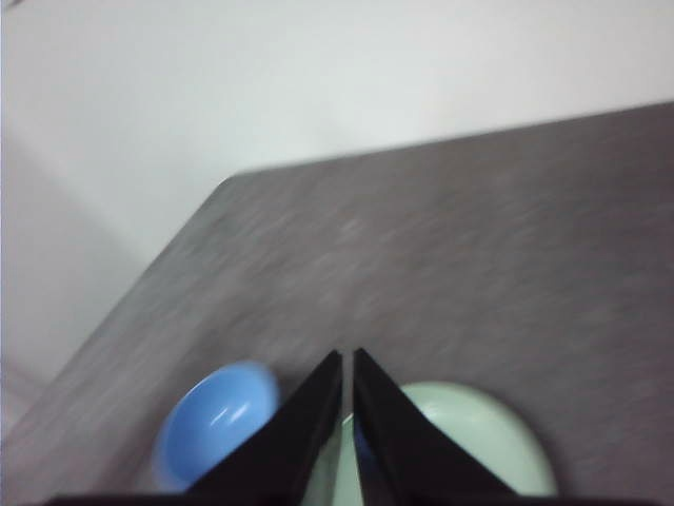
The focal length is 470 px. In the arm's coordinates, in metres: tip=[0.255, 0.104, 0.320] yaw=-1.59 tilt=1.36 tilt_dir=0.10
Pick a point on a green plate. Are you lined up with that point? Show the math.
Green plate: at (474, 436)
Where the gripper would land if it went straight down: below the image
Offset right in the image ≈ -0.024 m
Offset up in the image ≈ 0.157 m
Image right, in the arm's axes = (cos(yaw), sin(yaw)) = (cos(-1.59), sin(-1.59)) = (-0.019, -1.000)
Image up, in the arm's axes = (-sin(yaw), cos(yaw)) = (1.000, -0.019)
Move = offset right × image right + offset up × image up = -0.024 × (-0.019, -1.000) + 0.157 × (1.000, -0.019) = (0.157, 0.021) m
New position = tip + move = (0.255, 0.104) + (0.157, 0.021) = (0.412, 0.125) m
Distance to move = √(0.157² + 0.021²) = 0.158 m
Lined up (within 0.02 m)? 0.158 ≥ 0.02, so no
